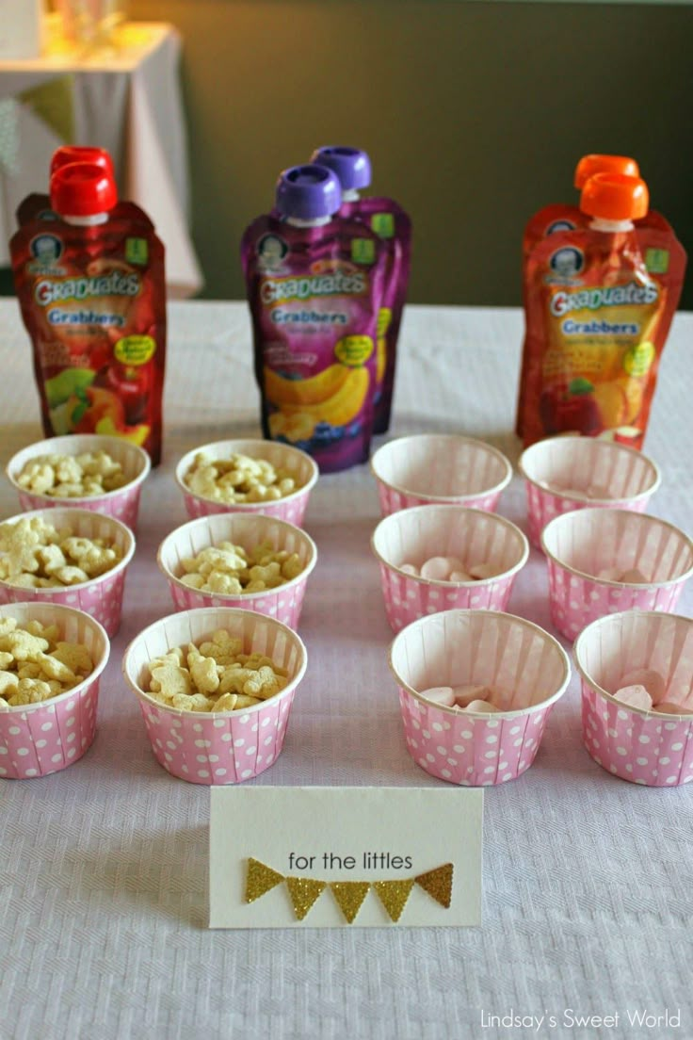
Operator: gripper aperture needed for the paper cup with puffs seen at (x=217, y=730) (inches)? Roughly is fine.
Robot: 3 in
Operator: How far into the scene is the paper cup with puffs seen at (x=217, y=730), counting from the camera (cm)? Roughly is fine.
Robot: 68 cm
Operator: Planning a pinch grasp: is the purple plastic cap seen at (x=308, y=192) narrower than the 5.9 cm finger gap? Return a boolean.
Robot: true
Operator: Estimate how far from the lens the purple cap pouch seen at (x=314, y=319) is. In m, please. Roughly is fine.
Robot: 0.87 m
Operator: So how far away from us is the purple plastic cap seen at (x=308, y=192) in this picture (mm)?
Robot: 830 mm
